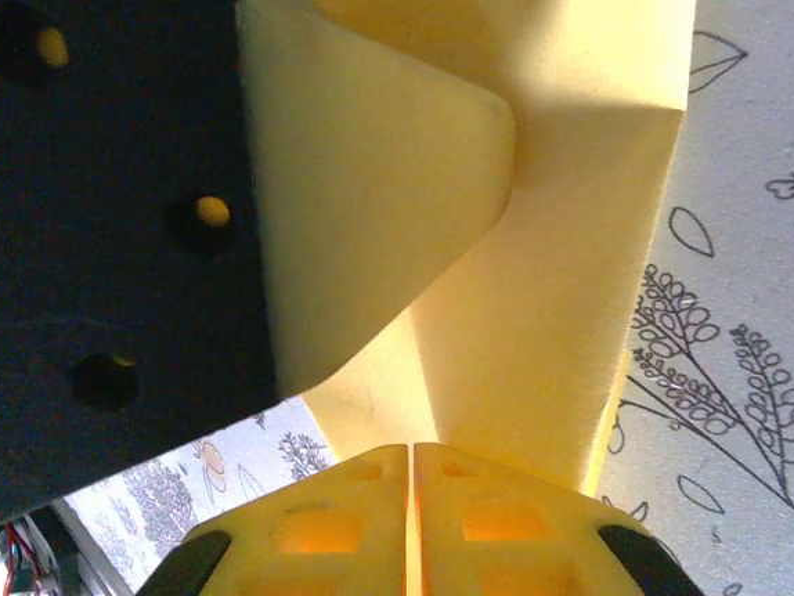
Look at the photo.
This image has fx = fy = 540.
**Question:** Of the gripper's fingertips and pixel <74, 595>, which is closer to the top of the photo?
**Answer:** the gripper's fingertips

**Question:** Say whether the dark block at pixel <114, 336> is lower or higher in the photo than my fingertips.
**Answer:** higher

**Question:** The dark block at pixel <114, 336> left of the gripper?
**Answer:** yes

